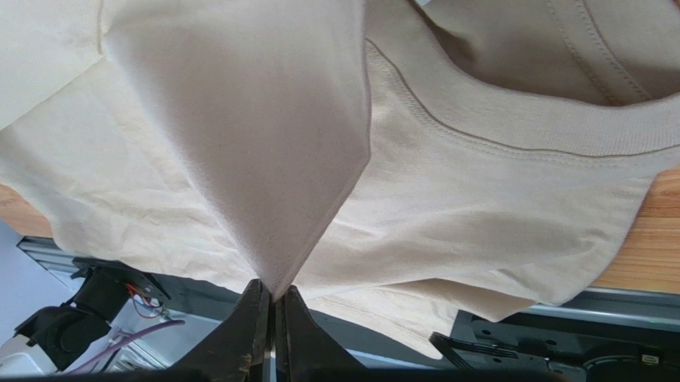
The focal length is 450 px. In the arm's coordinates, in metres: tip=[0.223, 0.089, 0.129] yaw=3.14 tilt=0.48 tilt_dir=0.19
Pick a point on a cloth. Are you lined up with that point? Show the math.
Cloth: at (546, 86)
Going straight down, the gripper lands at: (393, 83)
Gap right in the picture ≈ 0.060 m
Gap up in the picture ≈ 0.018 m
Picture right, in the arm's axes = (cos(yaw), sin(yaw)) = (cos(3.14), sin(3.14)) = (-1.000, 0.002)
Picture up, in the arm's axes = (-sin(yaw), cos(yaw)) = (-0.002, -1.000)
Move = gap right × picture right + gap up × picture up = 0.060 × (-1.000, 0.002) + 0.018 × (-0.002, -1.000) = (-0.060, -0.018) m
New position = tip + move = (0.223, 0.089) + (-0.060, -0.018) = (0.163, 0.071) m
Distance to move = √((-0.060)² + (-0.018)²) = 0.063 m
Lined up (within 0.02 m)? 0.063 ≥ 0.02, so no
